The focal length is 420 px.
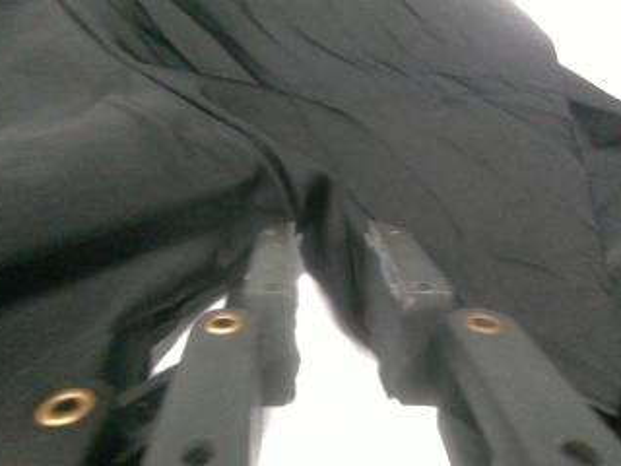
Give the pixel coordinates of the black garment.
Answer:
[462,146]

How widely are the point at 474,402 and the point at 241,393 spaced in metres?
0.03

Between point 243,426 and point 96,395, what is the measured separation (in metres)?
0.02

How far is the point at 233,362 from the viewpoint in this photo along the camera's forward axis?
2.37 inches

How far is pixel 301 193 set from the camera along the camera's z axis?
0.13 meters

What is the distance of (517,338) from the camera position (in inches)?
2.60

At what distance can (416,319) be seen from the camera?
7.2cm

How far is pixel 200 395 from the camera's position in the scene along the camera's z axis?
0.179ft

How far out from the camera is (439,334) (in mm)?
72

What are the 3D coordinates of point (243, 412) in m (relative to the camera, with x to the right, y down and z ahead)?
(-0.008, 0.022, 0.052)

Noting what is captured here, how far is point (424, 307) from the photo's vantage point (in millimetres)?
72

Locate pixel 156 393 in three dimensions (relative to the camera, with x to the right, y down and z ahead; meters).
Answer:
(-0.022, 0.023, 0.060)

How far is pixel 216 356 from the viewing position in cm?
6.2
